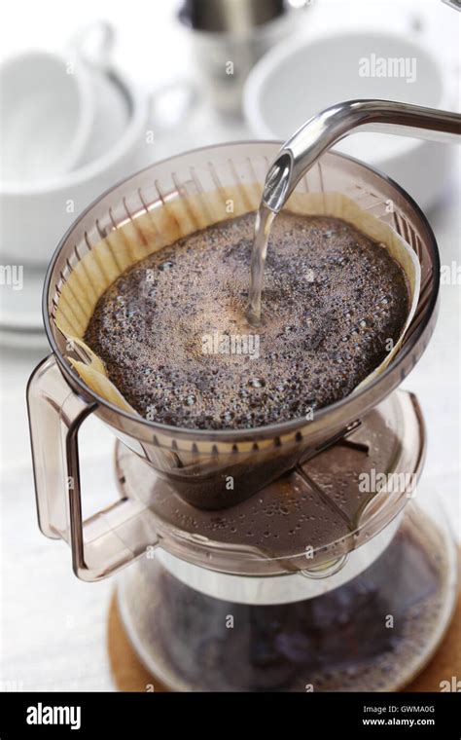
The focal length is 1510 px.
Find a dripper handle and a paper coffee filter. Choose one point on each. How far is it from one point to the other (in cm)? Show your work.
Dripper handle: pixel (64, 482), depth ≈ 46.0 cm
Paper coffee filter: pixel (181, 227), depth ≈ 46.7 cm
Difference in the image plane ≈ 8.6 cm
Depth difference = 46.7 - 46.0 = 0.7 cm
Straight-line distance = √(difference in the image plane² + depth difference²) = √(8.6² + 0.7²) = 8.6 cm
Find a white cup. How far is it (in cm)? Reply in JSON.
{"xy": [349, 79], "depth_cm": 66.8}
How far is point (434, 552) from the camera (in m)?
0.53
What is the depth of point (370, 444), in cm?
47.5
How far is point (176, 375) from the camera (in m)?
0.43
